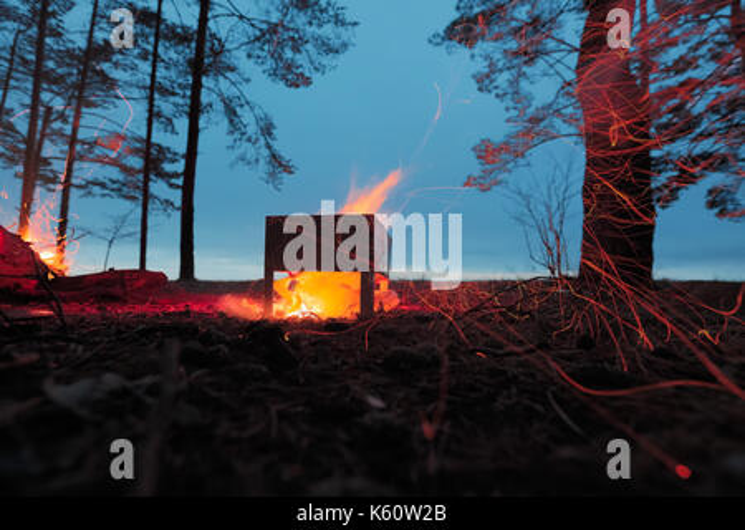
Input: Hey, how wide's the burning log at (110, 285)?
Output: approximately 20 cm
